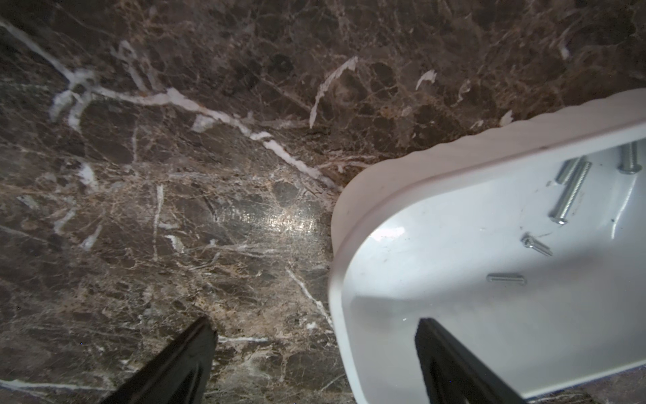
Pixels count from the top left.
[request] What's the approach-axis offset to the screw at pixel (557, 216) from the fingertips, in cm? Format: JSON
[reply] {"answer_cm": 8.6}
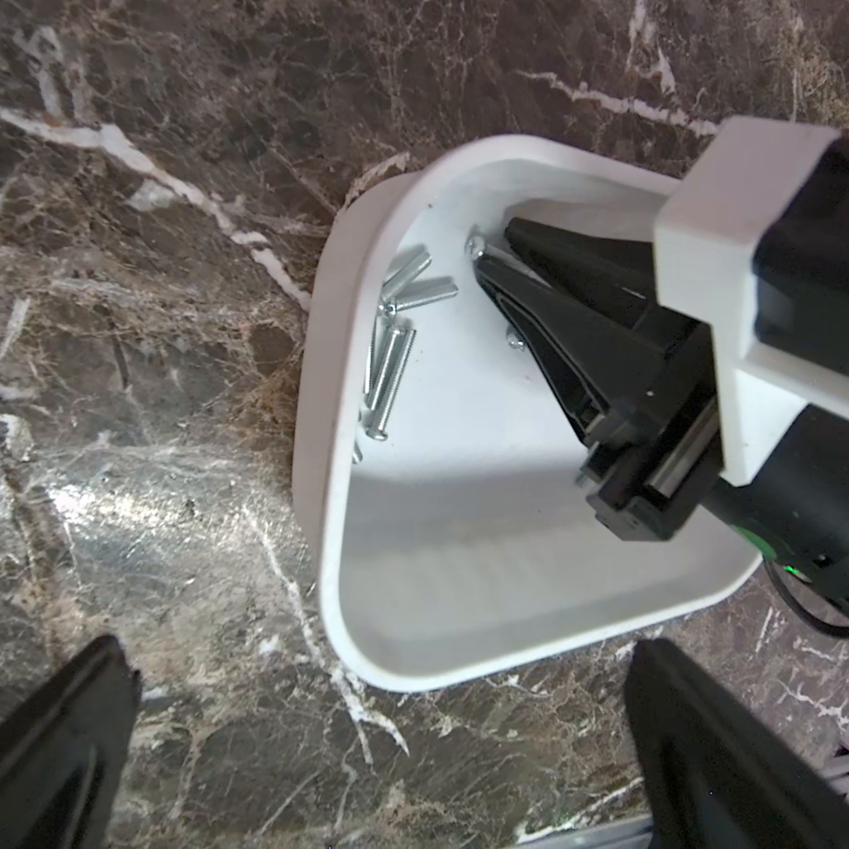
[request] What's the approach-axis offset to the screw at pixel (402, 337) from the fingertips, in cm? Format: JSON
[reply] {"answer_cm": 13.4}
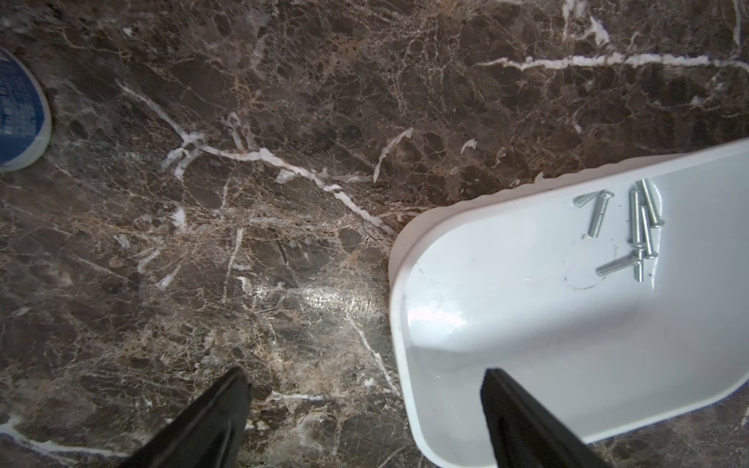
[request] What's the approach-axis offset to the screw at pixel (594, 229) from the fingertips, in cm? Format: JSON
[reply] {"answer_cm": 12.3}
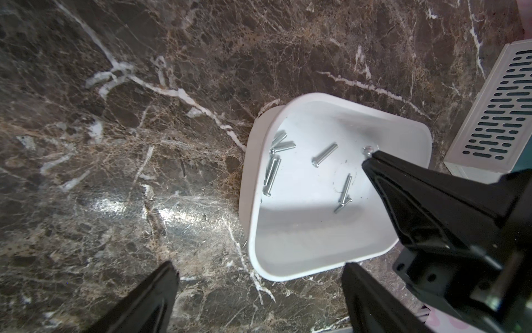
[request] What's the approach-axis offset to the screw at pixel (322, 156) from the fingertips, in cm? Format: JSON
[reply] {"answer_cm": 16.2}
